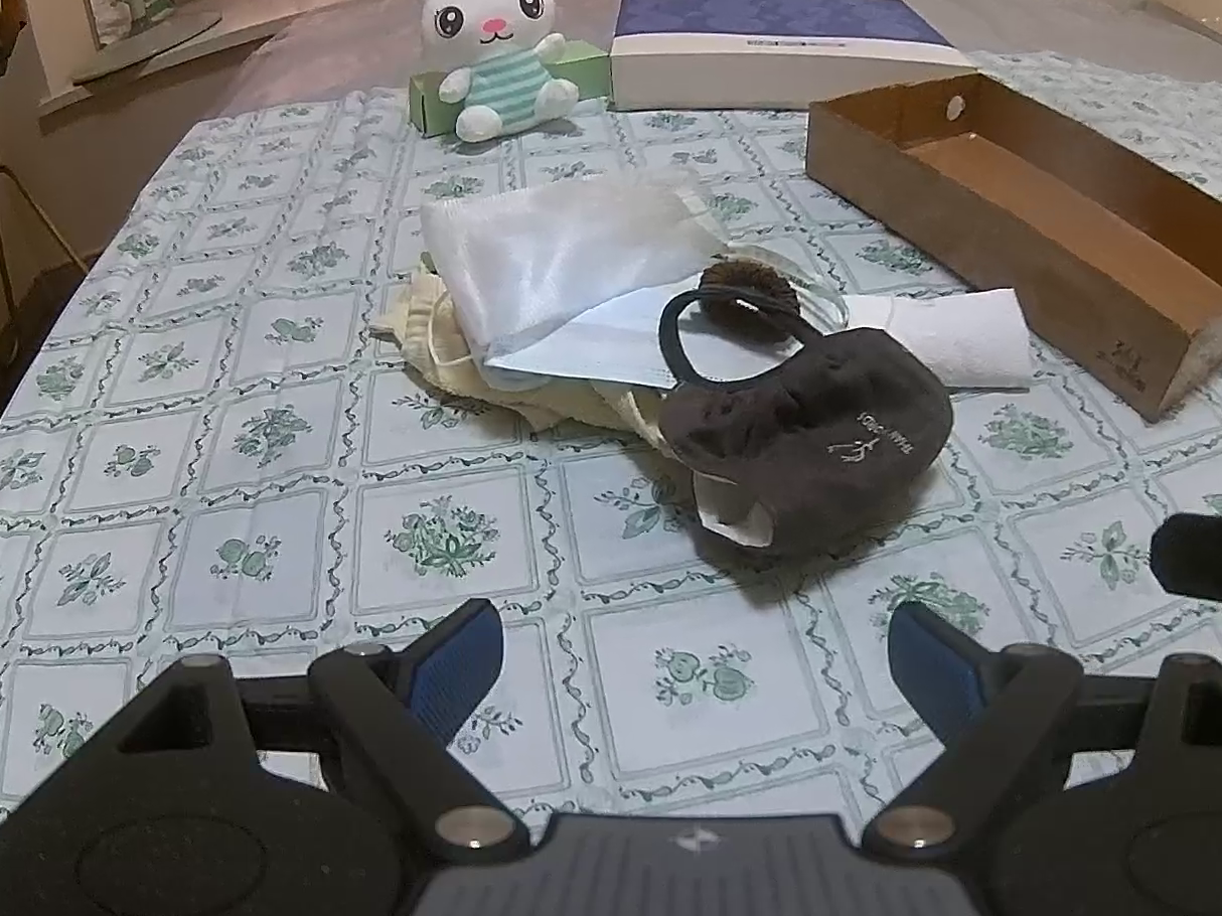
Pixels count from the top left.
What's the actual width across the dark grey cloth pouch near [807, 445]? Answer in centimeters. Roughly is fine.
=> Roughly 12cm.
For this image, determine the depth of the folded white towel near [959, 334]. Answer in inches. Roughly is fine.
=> 16in from the camera.
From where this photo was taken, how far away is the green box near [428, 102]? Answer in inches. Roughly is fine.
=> About 24in from the camera.
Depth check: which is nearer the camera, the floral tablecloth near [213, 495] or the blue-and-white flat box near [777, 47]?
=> The floral tablecloth, by the look of it.
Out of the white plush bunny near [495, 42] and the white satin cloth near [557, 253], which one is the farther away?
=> Looks like the white plush bunny.
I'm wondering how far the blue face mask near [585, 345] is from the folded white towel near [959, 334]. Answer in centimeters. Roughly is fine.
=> They're about 20cm apart.
